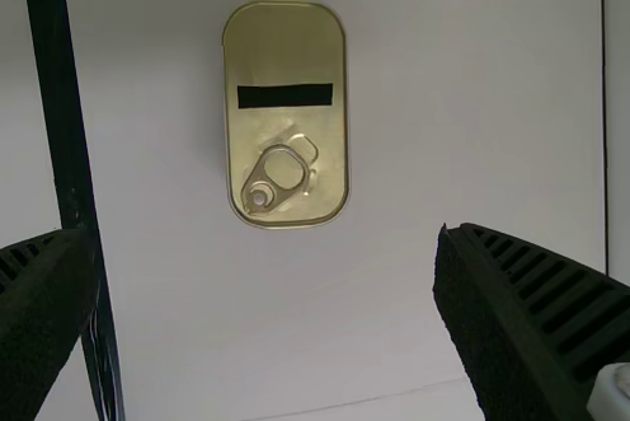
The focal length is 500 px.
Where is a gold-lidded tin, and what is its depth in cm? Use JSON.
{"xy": [286, 138], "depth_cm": 22.8}
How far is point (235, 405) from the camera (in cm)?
28.4
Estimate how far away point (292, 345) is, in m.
0.29
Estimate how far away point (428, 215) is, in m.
0.29
